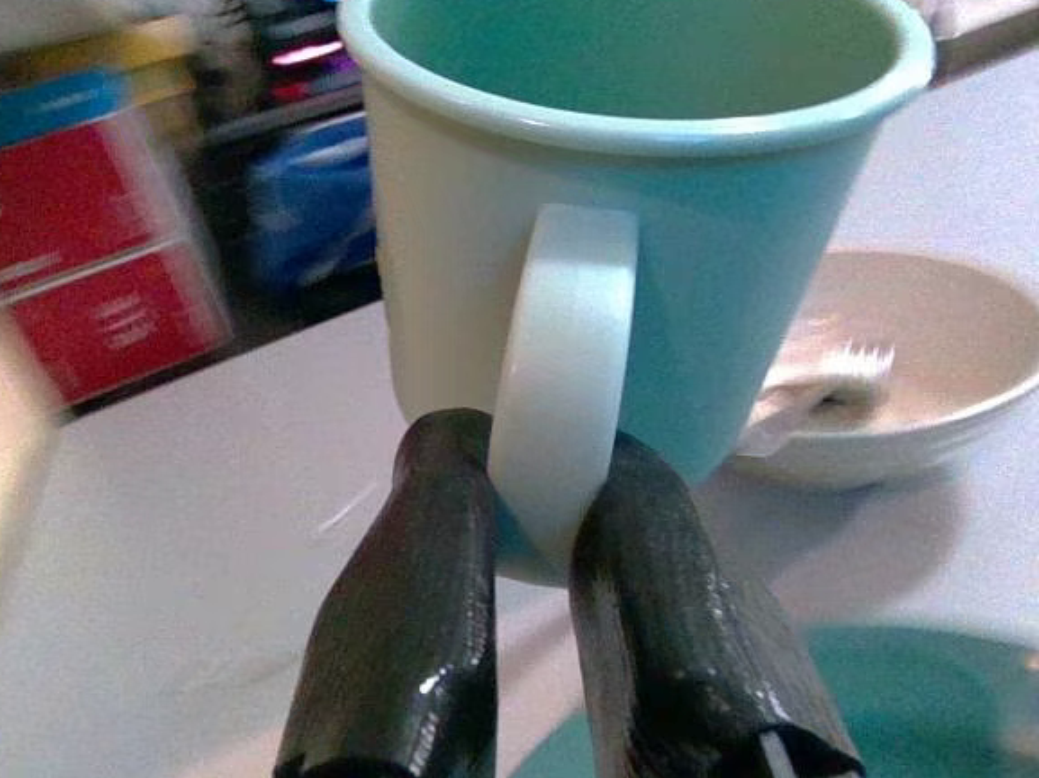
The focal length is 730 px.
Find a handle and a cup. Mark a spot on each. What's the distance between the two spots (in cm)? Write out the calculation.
Handle: pixel (568, 339), depth ≈ 7.6 cm
Cup: pixel (620, 132), depth ≈ 8.0 cm
Difference across the image ≈ 2.4 cm
Depth difference = 8.0 − 7.6 = 0.4 cm
Total distance = √(difference across the image² + depth difference²) = √(2.4² + 0.4²) = 2.4 cm
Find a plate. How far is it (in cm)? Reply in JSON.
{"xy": [940, 705], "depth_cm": 19.2}
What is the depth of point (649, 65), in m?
0.143
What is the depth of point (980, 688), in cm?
19.0
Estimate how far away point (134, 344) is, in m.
0.618
